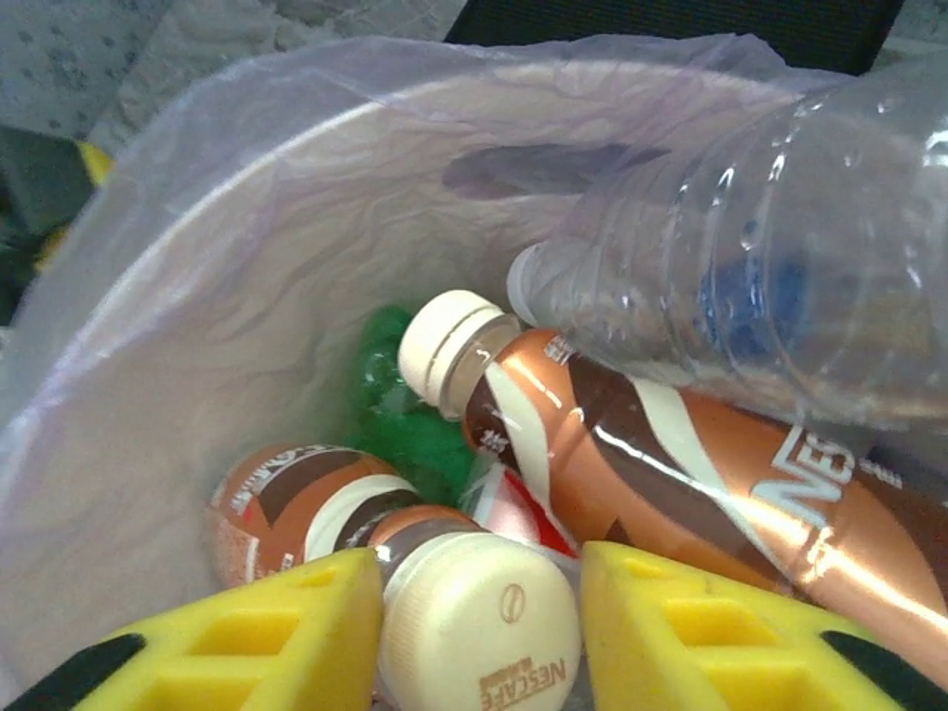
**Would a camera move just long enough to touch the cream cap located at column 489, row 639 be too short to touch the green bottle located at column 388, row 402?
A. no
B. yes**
B.

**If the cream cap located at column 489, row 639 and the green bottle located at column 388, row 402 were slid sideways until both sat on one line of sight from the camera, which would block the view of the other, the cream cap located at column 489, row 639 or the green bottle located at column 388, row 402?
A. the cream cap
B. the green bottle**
A.

